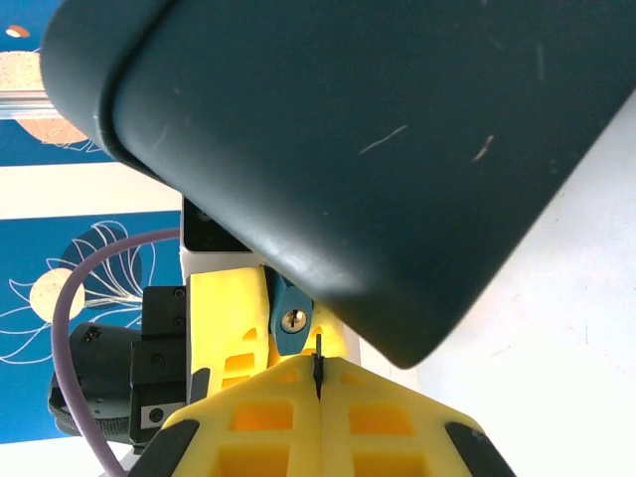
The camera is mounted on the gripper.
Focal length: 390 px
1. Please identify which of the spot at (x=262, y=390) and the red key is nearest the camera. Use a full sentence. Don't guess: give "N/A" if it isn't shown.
N/A
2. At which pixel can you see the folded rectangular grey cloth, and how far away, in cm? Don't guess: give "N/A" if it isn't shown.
N/A
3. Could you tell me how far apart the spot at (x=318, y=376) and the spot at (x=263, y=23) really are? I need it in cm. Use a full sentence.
Taking depth into account, the spot at (x=318, y=376) and the spot at (x=263, y=23) are 6.4 cm apart.
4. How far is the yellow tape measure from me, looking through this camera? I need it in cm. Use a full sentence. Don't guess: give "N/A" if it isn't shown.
N/A
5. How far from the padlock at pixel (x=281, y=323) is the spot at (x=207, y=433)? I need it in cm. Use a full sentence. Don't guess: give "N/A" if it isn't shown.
The direct distance between the spot at (x=207, y=433) and the padlock at pixel (x=281, y=323) works out to 6.1 cm.
